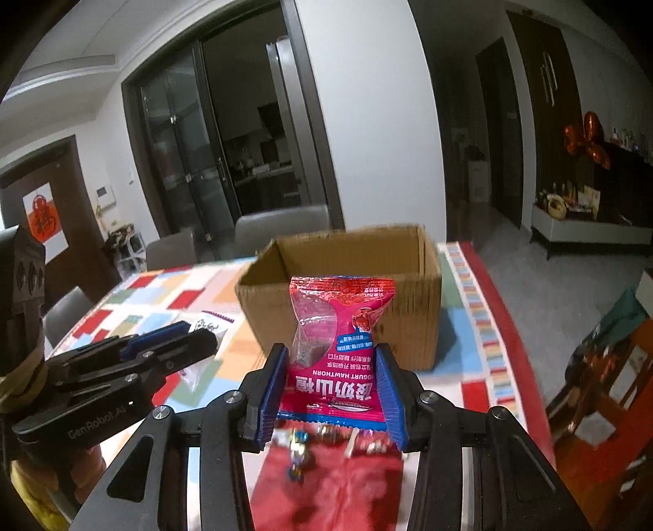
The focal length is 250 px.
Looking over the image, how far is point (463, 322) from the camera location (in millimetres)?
363

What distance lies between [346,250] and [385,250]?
0.059m

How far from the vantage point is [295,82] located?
3.720 ft

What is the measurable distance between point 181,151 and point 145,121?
530 mm

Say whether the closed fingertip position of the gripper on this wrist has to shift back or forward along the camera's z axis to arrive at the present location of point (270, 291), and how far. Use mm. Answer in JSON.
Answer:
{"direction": "forward", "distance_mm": 138}

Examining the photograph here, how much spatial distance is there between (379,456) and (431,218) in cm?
132.8

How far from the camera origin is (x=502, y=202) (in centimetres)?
248.9

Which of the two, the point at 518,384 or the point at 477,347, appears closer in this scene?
the point at 518,384

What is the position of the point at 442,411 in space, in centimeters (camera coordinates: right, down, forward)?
(3.6, 4.2, 6.8)

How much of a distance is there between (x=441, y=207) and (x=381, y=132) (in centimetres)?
52.5

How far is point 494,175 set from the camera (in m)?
2.549

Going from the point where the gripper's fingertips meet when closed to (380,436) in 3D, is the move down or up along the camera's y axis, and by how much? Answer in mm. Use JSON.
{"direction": "down", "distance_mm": 130}

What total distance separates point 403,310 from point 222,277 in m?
0.585

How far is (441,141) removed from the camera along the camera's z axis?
3.503 feet

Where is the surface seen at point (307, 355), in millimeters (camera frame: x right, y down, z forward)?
(-11, 34, 113)

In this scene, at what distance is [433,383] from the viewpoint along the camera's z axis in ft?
0.937

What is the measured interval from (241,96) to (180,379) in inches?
153.72

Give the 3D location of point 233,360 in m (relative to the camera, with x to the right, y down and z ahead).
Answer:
(-0.166, 0.135, 0.392)

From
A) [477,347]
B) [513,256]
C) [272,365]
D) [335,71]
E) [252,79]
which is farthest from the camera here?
[252,79]

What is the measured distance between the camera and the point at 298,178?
1583 millimetres

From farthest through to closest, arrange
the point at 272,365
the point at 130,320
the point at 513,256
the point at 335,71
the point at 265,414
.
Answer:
the point at 513,256 → the point at 335,71 → the point at 130,320 → the point at 272,365 → the point at 265,414

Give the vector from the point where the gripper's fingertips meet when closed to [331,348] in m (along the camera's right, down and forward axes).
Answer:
(-0.001, -0.006, -0.018)

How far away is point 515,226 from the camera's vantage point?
2.191 metres

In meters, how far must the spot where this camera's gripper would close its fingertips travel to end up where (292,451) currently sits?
0.188

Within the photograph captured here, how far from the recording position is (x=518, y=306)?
4.146ft

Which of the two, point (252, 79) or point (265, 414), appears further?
point (252, 79)

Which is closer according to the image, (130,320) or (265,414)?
(265,414)
